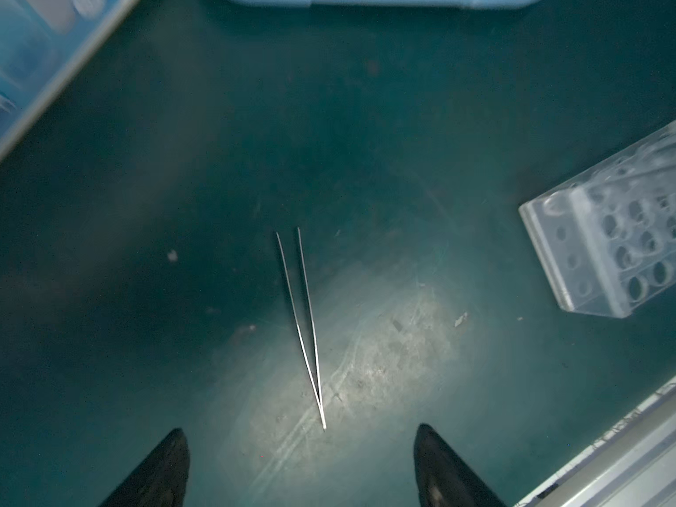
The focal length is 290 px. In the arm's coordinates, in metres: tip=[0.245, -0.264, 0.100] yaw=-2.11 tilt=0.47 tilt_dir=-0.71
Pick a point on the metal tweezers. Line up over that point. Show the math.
Metal tweezers: pixel (315, 387)
Going straight down, the gripper lands at: (282, 359)
Offset right in the image: about 0.021 m
Offset up in the image: about -0.017 m
Image right, in the arm's axes = (cos(yaw), sin(yaw)) = (cos(-2.11), sin(-2.11)) = (-0.513, -0.858)
Image up, in the arm's axes = (-sin(yaw), cos(yaw)) = (0.858, -0.513)
Move = offset right * image right + offset up * image up = 0.021 * (-0.513, -0.858) + (-0.017) * (0.858, -0.513) = (-0.025, -0.009) m
Goal = tip + move = (0.245, -0.264) + (-0.025, -0.009) = (0.220, -0.273) m
Length of the move = sqrt((-0.025)^2 + (-0.009)^2) = 0.027 m
Lined up already (within 0.02 m)? 0.027 >= 0.02, so no
